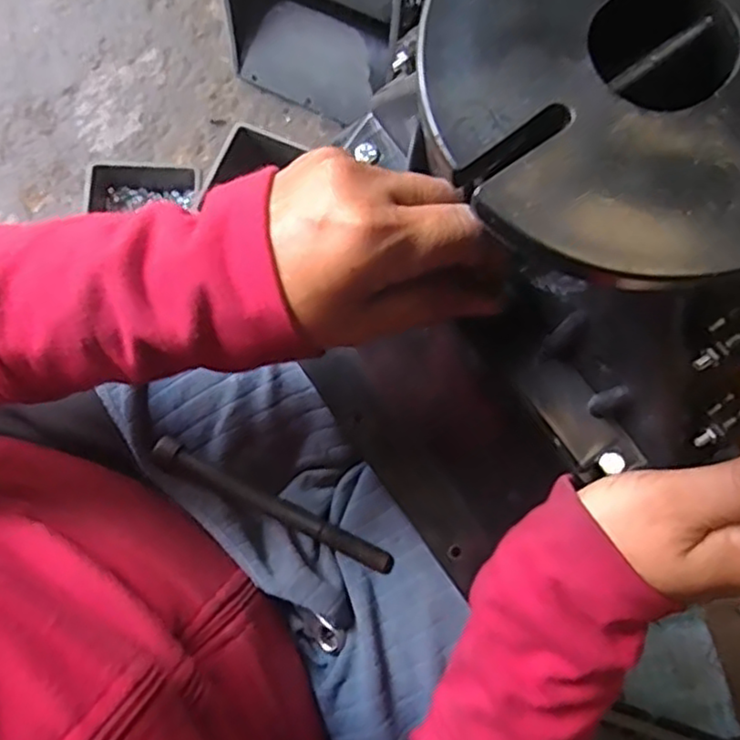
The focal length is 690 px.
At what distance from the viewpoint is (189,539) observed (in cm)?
36.4

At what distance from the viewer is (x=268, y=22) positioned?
91.8 cm

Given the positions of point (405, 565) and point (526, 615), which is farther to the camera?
point (405, 565)

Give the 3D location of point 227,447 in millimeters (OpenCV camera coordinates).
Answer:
(-81, 44, 391)

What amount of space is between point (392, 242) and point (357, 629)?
22.3 centimetres

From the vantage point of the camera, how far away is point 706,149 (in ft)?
0.529

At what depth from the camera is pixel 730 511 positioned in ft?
0.788

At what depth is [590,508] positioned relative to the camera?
0.268m

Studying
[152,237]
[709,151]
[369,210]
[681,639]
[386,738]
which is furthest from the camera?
[681,639]

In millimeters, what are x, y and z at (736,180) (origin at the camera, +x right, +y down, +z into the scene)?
(85, -44, 159)

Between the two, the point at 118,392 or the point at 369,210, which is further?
the point at 118,392

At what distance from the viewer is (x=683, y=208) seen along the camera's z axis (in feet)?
0.526

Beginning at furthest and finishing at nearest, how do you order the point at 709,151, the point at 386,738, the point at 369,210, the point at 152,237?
the point at 386,738 > the point at 152,237 > the point at 369,210 > the point at 709,151

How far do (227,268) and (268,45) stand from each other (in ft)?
2.682

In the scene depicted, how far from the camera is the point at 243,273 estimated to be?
9.55 inches

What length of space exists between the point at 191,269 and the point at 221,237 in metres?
0.016

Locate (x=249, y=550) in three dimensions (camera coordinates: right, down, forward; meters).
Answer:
(-0.065, 0.097, 0.370)

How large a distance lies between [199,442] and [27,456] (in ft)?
0.293

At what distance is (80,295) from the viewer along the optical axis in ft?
0.843

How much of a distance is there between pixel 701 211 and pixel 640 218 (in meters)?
0.014

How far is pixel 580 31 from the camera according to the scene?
0.169 m

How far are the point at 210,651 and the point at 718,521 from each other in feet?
0.752

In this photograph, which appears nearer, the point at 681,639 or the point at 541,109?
the point at 541,109
